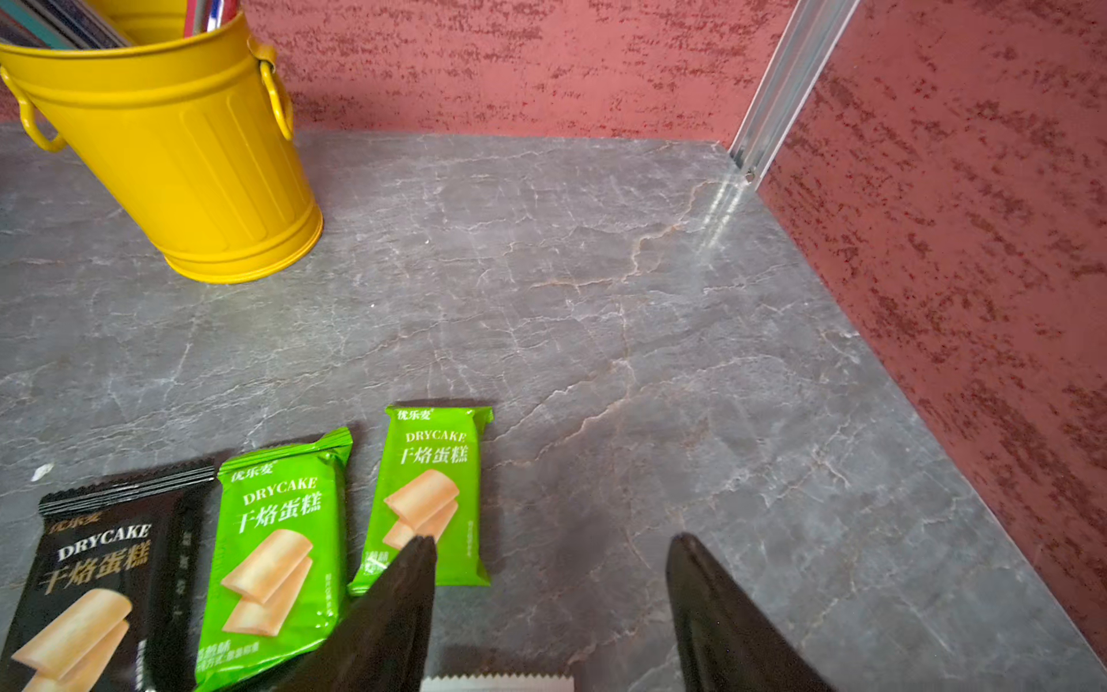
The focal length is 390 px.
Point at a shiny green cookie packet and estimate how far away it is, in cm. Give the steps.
Location: (274, 609)
Opposite edges: (214, 553), (345, 568)
Apparent span = sqrt((345 - 214)^2 + (568 - 553)^2) = 132 px
True span: about 4.8 cm
Distance from the camera = focal length * true span / apparent span = 390 * 4.8 / 132 = 14.2 cm
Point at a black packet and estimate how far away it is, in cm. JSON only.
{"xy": [121, 529], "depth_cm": 14.4}
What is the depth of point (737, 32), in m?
0.352
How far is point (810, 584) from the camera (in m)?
0.173
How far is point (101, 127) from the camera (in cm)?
16.6
